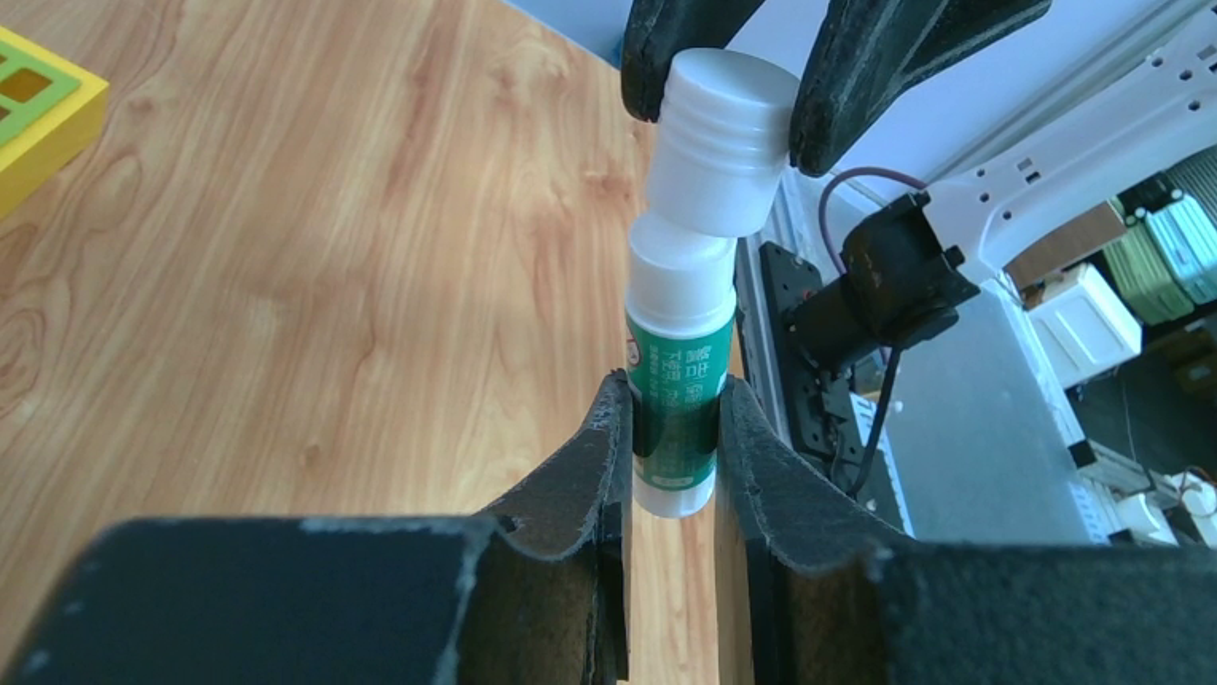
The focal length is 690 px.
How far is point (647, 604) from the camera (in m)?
0.343
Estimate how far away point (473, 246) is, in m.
0.396
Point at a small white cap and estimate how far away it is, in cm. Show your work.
Position in the image: (719, 155)
Endpoints: (704, 233), (740, 55)
Span in the image = sqrt((740 - 704)^2 + (233 - 55)^2) = 182 px
Actual span: about 2.5 cm
Depth = focal length * actual span / span in the image = 690 * 2.5 / 182 = 9.5 cm
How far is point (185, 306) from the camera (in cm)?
27.8
